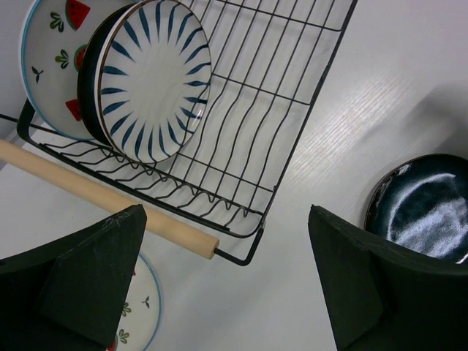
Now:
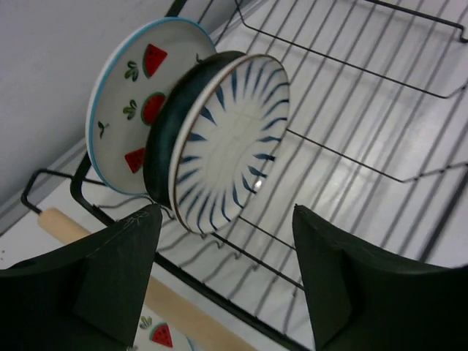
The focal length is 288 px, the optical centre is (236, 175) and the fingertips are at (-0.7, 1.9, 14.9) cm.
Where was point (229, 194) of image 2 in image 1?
[166, 133]
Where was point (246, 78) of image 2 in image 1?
[158, 22]
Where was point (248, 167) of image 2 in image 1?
[181, 110]
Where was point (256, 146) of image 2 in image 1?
[184, 89]
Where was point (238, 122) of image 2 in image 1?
[159, 63]
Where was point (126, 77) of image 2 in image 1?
[51, 27]
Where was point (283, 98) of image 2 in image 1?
[202, 44]
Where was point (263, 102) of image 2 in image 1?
[182, 47]
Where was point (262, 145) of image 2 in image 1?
[191, 88]
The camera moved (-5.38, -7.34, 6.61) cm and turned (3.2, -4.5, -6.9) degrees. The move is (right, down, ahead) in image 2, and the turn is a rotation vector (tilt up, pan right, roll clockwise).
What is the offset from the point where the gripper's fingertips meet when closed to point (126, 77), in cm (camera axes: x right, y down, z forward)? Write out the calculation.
In image 1: (51, 27)
Lens distortion: small
Without the rotation = (51, 27) rotated by (-3.2, 4.5, 6.9) degrees = (102, 34)
Disparity in y = 34 - 77 = -43 px
Pixels from centre = 34 - 175 = -141 px
Depth = (focal length · move down - pixels from centre · move ahead) / disparity = (288 · (-7.34) - (-141) · 6.61) / (-43) = (-2113.92 - (-932.01)) / (-43) = -1181.91 / (-43) = 27.5 cm
Right of the camera ≈ -10.6 cm
Down from the camera ≈ -9.5 cm
From the fingertips = (right, down, depth) - fingertips = (-10.6, -9.5, 27.5) - (-0.7, 1.9, 14.9) = (-9.9, -11.4, 12.6) cm
Is that point where the fingertips would close? no
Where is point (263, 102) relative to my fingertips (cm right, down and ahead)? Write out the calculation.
In image 1: (182, 47)
Lens distortion: small
Without the rotation = (182, 47) rotated by (-3.2, 4.5, 6.9) degrees = (220, 63)
Disparity in x = 220 - 263 = -43 px
Pixels from centre = 220 - 236 = -16 px
Depth = (focal length · move right - pixels from centre · move ahead) / disparity = (288 · (-5.38) - (-16) · 6.61) / (-43) = (-1549.44 - (-105.76)) / (-43) = -1443.68 / (-43) = 33.6 cm
Right of the camera = (x - centre x) · depth / focal length = (263 - 236) · 33.6 / 288 = 3.2 cm
Down from the camera = (y - centre y) · depth / focal length = (102 - 175) · 33.6 / 288 = -8.5 cm
From the fingertips = (right, down, depth) - fingertips = (3.2, -8.5, 33.6) - (-0.7, 1.9, 14.9) = (3.9, -10.4, 18.7) cm
Is that point where the fingertips would close? no
